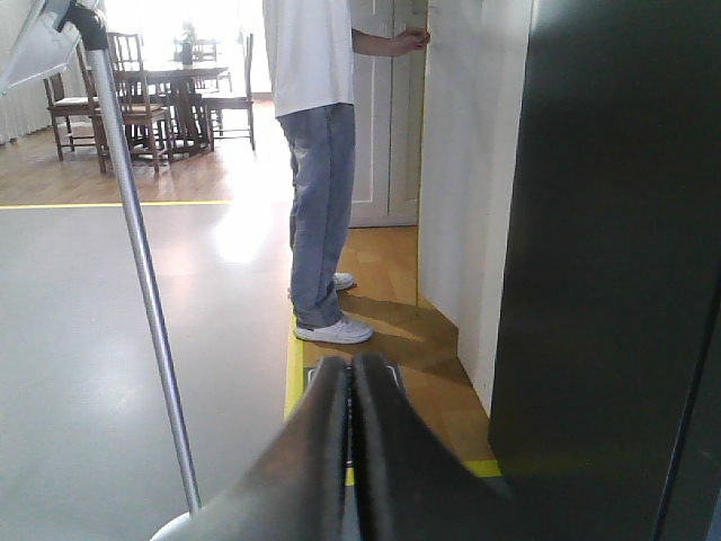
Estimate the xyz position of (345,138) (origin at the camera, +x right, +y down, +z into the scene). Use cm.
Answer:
(-0.9, -33.8, 174.7)

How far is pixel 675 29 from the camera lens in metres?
0.664

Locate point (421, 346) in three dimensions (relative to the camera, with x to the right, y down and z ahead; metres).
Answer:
(0.254, 0.349, 1.923)

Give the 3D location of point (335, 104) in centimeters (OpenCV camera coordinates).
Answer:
(-4.0, -42.8, 168.7)

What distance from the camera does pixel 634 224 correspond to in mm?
760

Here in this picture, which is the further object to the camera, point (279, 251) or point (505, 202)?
point (279, 251)

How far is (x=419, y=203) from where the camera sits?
6.702ft

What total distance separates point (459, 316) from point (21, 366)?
1.469 meters

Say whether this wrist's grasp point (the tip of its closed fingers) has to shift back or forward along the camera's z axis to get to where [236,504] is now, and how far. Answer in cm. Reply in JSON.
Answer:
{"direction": "back", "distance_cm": 5.6}

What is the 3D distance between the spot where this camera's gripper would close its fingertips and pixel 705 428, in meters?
0.681

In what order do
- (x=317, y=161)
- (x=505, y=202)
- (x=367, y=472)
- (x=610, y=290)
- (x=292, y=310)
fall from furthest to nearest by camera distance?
(x=292, y=310) → (x=317, y=161) → (x=505, y=202) → (x=610, y=290) → (x=367, y=472)

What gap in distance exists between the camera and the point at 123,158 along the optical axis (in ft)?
2.533

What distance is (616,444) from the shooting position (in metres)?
0.821

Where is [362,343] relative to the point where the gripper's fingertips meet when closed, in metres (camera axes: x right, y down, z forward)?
(0.049, 0.315, 1.840)

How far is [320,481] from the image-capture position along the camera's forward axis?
69 millimetres

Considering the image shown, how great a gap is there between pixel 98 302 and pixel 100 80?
1773 mm

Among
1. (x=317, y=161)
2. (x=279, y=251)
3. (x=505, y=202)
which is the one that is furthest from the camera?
(x=279, y=251)

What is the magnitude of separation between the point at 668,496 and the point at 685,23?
0.577 meters

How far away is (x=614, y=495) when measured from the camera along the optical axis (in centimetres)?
83.4

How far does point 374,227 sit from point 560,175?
2.104 m

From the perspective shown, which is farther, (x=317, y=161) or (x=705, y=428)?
(x=317, y=161)

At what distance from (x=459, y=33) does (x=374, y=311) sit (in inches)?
41.50

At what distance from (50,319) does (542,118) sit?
1.967 m

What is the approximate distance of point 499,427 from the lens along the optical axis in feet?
4.468

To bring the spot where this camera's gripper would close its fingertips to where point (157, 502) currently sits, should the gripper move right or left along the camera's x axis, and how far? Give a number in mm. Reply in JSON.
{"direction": "left", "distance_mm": 454}

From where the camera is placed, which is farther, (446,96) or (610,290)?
(446,96)

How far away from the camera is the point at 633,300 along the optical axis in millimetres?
765
